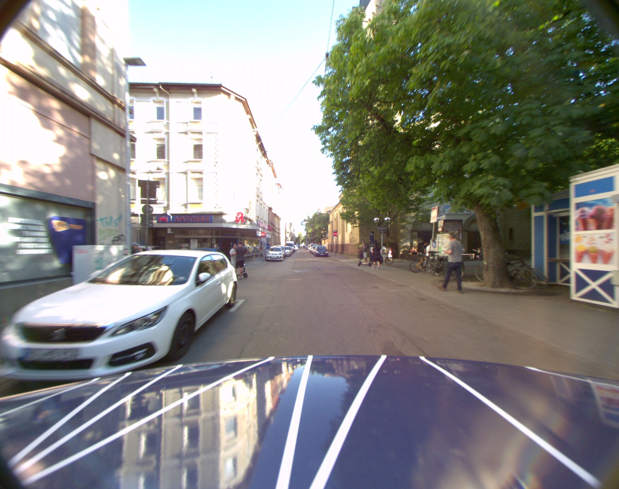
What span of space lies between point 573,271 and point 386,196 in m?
7.61

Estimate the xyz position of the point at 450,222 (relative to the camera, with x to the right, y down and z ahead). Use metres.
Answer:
(15.09, -2.64, 23.43)

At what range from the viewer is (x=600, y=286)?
15.5 ft

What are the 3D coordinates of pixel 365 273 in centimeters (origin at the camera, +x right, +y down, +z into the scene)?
(319, 158, 1268)

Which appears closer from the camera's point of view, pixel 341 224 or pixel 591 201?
pixel 591 201

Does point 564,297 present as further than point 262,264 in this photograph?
No

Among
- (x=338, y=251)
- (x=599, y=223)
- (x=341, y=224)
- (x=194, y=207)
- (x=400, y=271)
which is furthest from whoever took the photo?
(x=338, y=251)

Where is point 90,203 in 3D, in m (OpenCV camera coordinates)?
(-5.84, -1.17, 5.78)

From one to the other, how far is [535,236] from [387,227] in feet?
44.6

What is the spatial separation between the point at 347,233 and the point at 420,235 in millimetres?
11346

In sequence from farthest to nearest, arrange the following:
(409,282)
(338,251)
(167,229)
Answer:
(338,251) → (167,229) → (409,282)

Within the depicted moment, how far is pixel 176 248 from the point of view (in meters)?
18.7

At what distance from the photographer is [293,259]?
80.6 ft

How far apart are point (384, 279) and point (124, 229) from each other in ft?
33.4

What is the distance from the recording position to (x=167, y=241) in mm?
18596

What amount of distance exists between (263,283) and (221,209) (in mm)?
11540

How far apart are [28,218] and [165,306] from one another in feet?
14.8

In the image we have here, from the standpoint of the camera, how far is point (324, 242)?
65919mm

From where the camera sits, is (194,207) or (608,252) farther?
(194,207)

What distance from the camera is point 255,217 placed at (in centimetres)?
2646

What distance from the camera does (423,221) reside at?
66.2 ft

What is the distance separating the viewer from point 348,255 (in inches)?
1134

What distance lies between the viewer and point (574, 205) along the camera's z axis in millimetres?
5149
